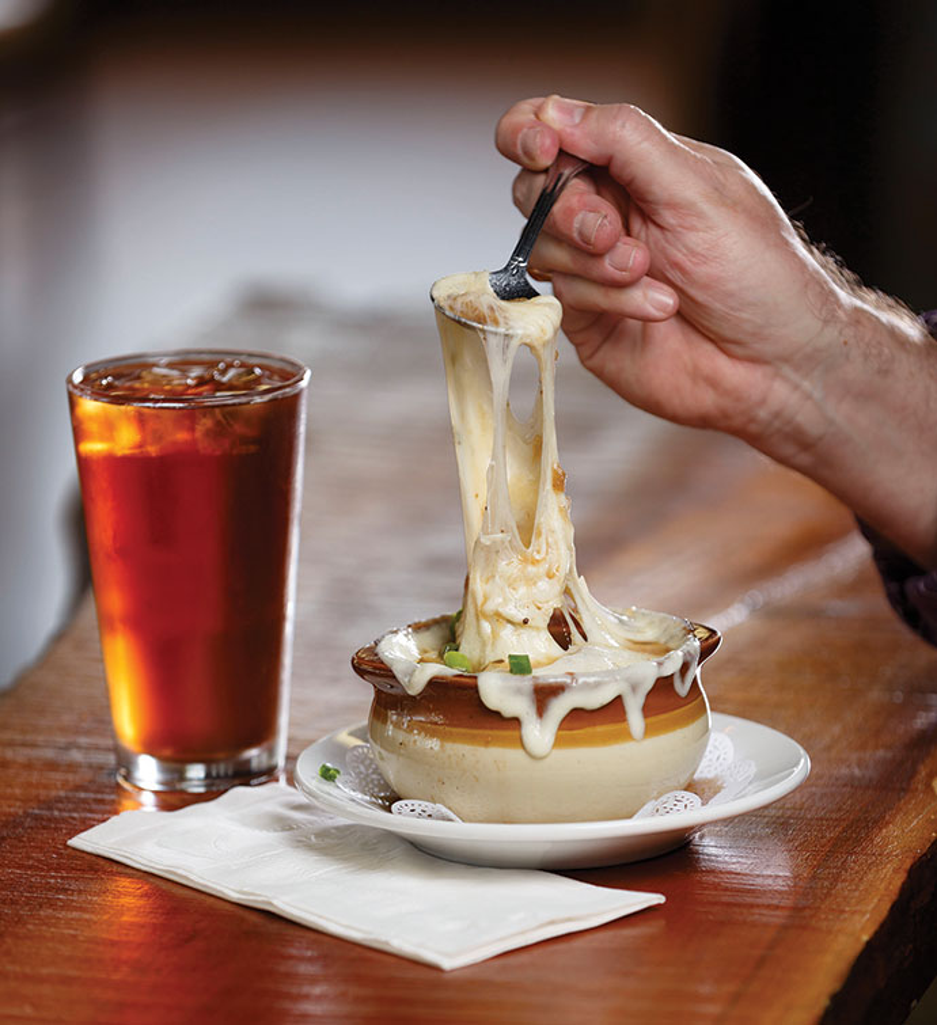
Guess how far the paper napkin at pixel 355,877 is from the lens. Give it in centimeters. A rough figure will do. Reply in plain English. I'd say 80cm.
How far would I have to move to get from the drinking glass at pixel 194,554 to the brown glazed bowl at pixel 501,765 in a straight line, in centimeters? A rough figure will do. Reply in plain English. It's about 17cm.
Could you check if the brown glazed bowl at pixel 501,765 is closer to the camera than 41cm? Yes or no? no
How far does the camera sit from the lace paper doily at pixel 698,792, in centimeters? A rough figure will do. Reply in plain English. I'd say 83cm.
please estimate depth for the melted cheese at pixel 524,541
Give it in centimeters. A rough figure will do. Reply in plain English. It's roughly 84cm from the lens.
